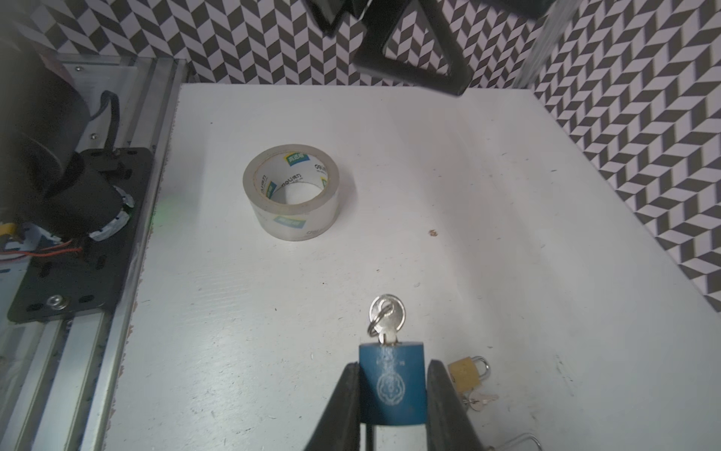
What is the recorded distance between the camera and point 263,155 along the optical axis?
0.975 ft

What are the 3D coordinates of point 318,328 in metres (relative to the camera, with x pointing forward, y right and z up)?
(0.254, -0.070, -0.085)

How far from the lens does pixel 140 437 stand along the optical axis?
0.195 metres

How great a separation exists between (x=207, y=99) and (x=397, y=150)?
31.5 cm

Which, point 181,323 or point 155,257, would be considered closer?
point 181,323

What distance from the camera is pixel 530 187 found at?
0.415 meters

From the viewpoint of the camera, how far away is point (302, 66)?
490 millimetres

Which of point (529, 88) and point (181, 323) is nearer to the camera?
point (181, 323)

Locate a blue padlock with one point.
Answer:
(391, 384)

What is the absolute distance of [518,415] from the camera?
0.242 metres

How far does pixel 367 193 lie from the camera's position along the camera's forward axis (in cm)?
35.4

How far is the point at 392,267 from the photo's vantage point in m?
0.301

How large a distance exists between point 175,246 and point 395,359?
0.995ft

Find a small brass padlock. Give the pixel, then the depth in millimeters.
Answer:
(466, 371), 248 millimeters

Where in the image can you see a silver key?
(388,318)

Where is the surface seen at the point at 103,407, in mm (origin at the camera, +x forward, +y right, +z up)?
(200, -228, -125)

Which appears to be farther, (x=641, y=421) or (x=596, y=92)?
(x=596, y=92)

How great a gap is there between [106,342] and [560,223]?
0.552 m

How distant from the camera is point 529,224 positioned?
37.3cm

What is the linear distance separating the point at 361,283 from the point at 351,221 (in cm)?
8.2
